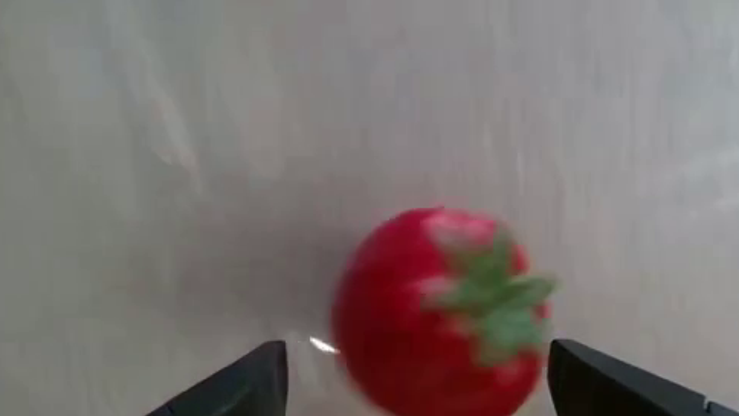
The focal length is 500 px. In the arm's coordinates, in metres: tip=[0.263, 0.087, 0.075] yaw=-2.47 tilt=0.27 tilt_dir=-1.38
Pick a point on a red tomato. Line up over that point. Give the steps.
Red tomato: pixel (440, 300)
Going straight down, the gripper lands at: (406, 335)
Gap right in the picture ≈ 0.009 m
Gap up in the picture ≈ 0.010 m
Picture right, in the arm's axes = (cos(yaw), sin(yaw)) = (cos(-2.47), sin(-2.47)) = (-0.783, -0.622)
Picture up, in the arm's axes = (-sin(yaw), cos(yaw)) = (0.622, -0.783)
Move = gap right × picture right + gap up × picture up = 0.009 × (-0.783, -0.622) + 0.010 × (0.622, -0.783) = (-0.001, -0.013) m
Target = tip + move = (0.263, 0.087) + (-0.001, -0.013) = (0.262, 0.074) m
Distance to move = √((-0.001)² + (-0.013)²) = 0.013 m
Lined up to begin with (within 0.02 m)? 0.013 < 0.02, so yes
